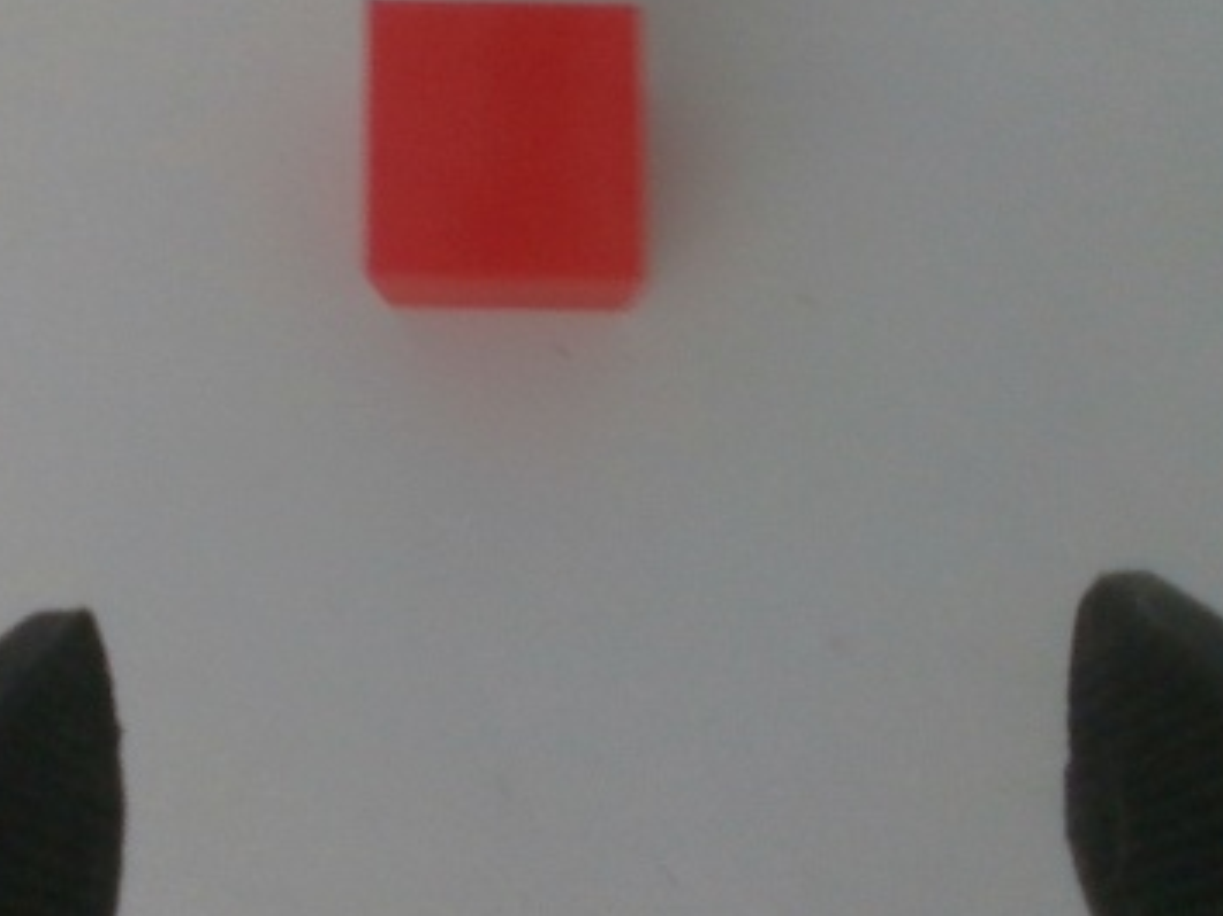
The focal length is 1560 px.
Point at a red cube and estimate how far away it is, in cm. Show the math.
Position in the image: (502, 150)
Endpoints: (364, 153), (644, 153)
Size in the image = 644 - 364 = 280 px
Real size ≈ 5.0 cm
Depth = focal length × real size / size in the image = 1560 × 5.0 / 280 = 27.9 cm
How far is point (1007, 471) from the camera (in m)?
0.33
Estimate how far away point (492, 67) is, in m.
0.28
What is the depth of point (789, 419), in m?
0.33
